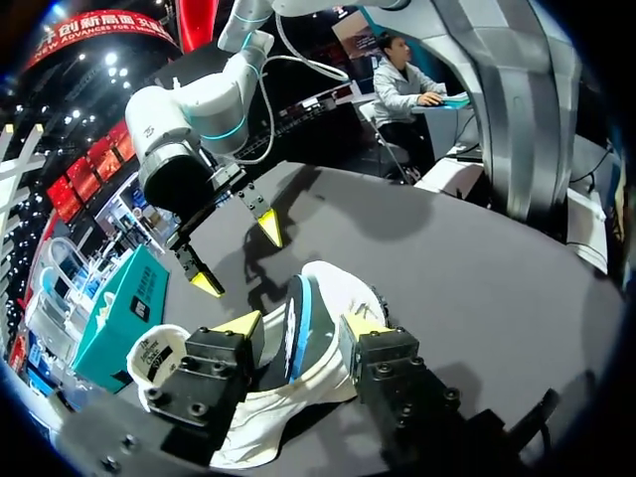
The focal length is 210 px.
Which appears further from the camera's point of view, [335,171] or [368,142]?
[368,142]

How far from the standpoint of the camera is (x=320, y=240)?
363 millimetres

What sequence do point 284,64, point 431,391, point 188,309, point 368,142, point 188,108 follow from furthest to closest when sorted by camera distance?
point 368,142
point 284,64
point 188,309
point 188,108
point 431,391

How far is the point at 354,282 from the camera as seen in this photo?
14.3 centimetres

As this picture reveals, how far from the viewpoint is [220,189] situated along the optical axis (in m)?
0.22

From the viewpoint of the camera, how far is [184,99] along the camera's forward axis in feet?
0.80

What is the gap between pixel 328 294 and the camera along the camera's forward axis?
0.430ft

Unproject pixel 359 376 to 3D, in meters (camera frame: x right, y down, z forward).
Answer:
(0.020, 0.058, 0.073)

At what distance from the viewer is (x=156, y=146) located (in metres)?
0.19

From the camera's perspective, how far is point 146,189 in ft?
0.50

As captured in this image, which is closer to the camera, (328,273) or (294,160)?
(328,273)

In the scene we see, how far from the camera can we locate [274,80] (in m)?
1.88

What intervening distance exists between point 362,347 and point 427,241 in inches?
9.01

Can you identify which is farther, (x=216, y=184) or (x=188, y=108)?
(x=188, y=108)

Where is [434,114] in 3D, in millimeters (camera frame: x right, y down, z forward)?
(614, -610, 776)

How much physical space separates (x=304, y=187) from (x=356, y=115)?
8.370ft

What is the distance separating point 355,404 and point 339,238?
25.2 cm

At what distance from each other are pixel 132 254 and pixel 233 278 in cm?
41.9

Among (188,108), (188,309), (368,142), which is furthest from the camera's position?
(368,142)

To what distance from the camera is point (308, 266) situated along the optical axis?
0.14 meters

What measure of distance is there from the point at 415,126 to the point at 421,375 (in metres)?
1.59

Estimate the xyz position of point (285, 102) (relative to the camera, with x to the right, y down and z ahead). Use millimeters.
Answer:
(-291, -1566, 2069)

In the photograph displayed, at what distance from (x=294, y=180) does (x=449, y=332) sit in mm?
587
